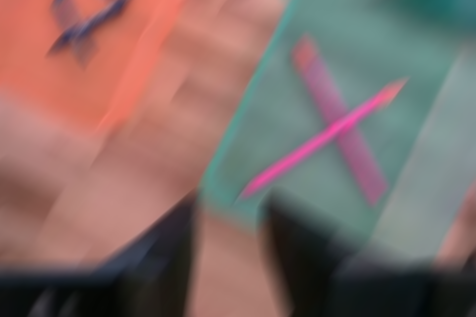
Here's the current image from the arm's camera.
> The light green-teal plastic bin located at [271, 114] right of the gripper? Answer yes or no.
yes
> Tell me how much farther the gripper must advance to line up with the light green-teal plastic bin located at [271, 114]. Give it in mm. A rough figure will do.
around 188 millimeters
